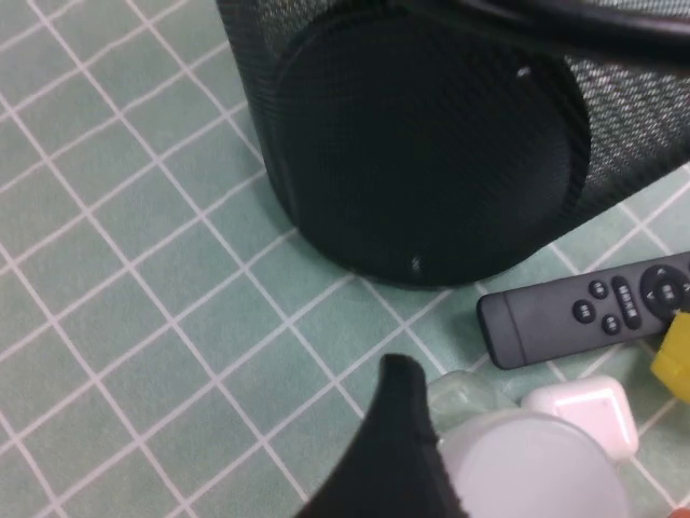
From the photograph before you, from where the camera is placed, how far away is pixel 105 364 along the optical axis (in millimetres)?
347

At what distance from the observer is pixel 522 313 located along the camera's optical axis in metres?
0.34

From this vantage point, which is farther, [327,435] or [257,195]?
[257,195]

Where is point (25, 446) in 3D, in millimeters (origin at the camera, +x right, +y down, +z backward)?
(-161, 91, -335)

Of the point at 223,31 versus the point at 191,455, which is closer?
the point at 191,455

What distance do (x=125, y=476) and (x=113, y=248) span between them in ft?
0.40

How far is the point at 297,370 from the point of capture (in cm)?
34.7

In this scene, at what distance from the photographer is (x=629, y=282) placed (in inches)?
13.72

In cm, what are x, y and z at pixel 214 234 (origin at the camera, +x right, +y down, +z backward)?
(-7.1, -1.9, -36.7)

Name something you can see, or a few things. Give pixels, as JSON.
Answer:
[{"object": "white cap", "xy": [528, 475]}]

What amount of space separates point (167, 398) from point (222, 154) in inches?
5.57

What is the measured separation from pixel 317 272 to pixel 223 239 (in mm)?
56

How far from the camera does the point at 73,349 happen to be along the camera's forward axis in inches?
13.74

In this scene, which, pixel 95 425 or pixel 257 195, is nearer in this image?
pixel 95 425

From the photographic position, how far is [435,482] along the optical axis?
7.8 cm

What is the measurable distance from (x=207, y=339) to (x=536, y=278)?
7.24 inches

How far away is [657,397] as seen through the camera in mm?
347

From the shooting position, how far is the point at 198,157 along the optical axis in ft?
1.25
